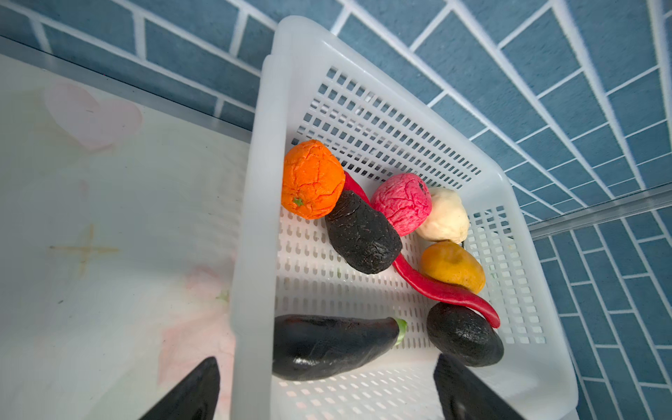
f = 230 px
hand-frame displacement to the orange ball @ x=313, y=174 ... left by 0.9 cm / up by 4.0 cm / forward by 12.5 cm
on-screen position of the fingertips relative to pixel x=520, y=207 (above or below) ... below
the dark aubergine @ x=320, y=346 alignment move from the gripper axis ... left by 0.3 cm / down by 5.1 cm
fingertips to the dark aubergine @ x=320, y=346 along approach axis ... 4.9 cm
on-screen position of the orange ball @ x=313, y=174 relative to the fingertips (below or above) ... above
